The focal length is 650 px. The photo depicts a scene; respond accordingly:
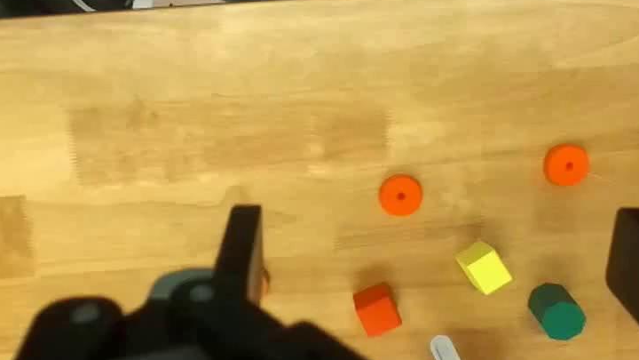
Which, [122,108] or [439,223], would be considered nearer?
[122,108]

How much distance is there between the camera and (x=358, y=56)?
536 millimetres

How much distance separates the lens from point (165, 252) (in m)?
0.582

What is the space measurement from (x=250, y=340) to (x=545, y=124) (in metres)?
0.515

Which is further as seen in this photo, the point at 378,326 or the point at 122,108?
the point at 378,326

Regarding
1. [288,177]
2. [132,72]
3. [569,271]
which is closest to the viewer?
[132,72]

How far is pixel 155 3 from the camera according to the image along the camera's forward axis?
1.240m

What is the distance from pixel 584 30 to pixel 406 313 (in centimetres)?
29.4

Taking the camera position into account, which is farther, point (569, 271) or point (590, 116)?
point (569, 271)

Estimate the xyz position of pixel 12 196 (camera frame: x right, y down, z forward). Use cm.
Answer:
(-26.3, 1.4, 55.8)

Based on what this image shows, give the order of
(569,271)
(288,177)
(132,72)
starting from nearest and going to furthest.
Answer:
(132,72)
(288,177)
(569,271)

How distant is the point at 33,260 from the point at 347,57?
0.329 meters

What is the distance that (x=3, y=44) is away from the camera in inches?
20.38

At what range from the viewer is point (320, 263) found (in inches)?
23.36

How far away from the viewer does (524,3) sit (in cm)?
53.0

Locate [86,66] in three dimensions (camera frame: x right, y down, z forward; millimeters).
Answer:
(-190, -93, 527)

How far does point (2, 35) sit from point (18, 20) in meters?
0.018

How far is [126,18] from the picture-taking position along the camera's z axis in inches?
20.32

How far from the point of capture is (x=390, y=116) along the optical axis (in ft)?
1.815

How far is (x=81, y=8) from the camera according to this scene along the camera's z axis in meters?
1.214

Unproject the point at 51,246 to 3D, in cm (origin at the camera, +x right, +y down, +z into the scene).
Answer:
(-23.6, 5.8, 57.4)

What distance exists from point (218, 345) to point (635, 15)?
54.1 centimetres

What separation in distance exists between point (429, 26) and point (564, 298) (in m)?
0.267
